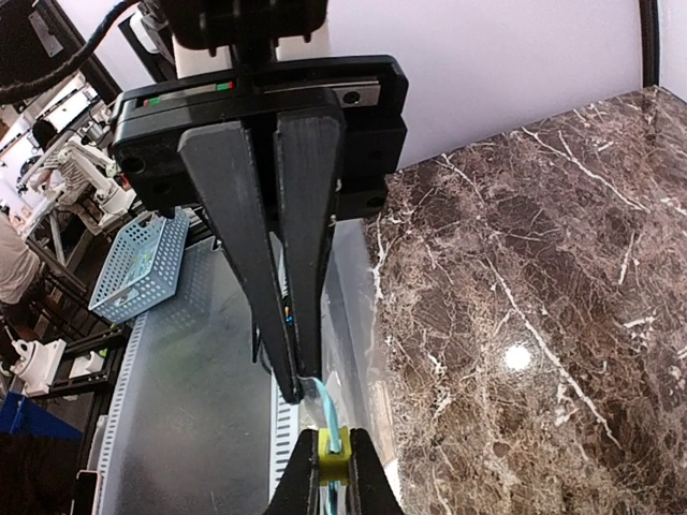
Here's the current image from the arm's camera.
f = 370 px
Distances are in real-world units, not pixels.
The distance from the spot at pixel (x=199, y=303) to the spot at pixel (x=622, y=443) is 662 millimeters.
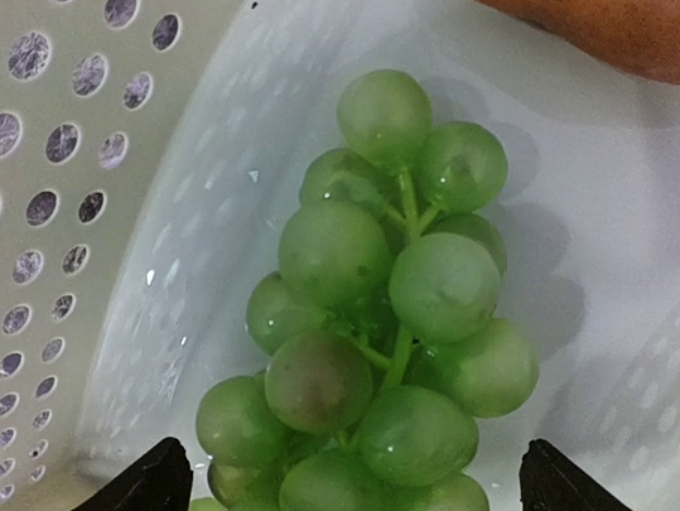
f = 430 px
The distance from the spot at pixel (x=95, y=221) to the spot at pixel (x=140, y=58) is 41 millimeters.
